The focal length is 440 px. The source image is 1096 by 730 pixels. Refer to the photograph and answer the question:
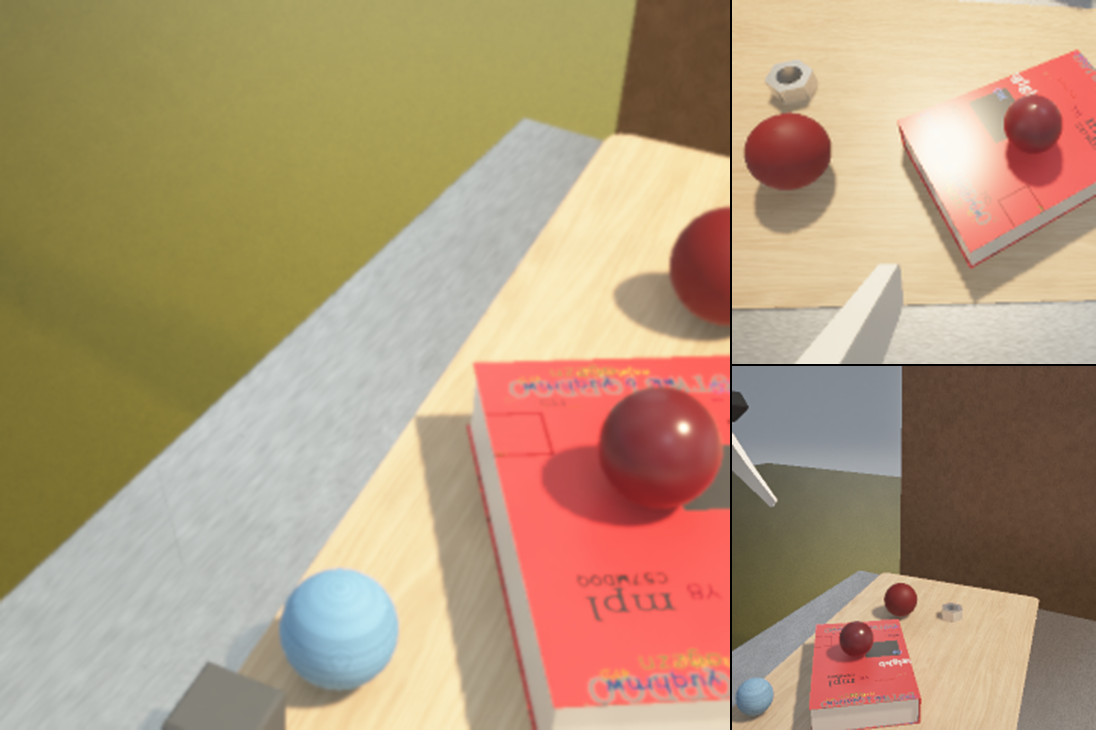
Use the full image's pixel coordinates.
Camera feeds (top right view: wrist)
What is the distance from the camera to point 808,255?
33.7 centimetres

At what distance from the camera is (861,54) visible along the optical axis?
423mm

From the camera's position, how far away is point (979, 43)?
41.8cm

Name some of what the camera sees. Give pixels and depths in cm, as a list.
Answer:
- ball (1032, 125): 28.0 cm
- book (1011, 178): 30.6 cm
- nut (786, 76): 40.8 cm

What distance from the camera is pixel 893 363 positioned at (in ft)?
0.98
